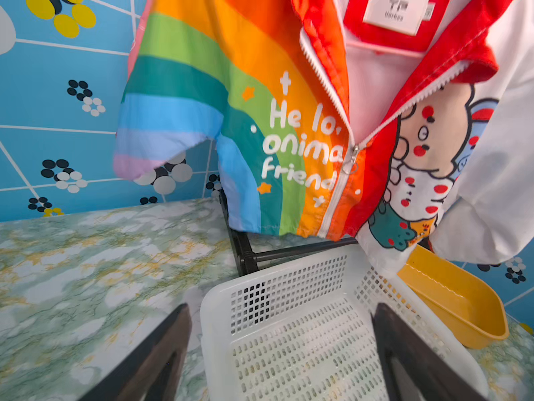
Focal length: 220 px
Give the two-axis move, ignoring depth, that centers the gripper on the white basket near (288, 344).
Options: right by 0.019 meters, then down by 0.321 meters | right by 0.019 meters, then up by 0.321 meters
right by 0.019 meters, then down by 0.321 meters
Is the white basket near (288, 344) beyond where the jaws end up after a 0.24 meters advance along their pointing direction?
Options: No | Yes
No
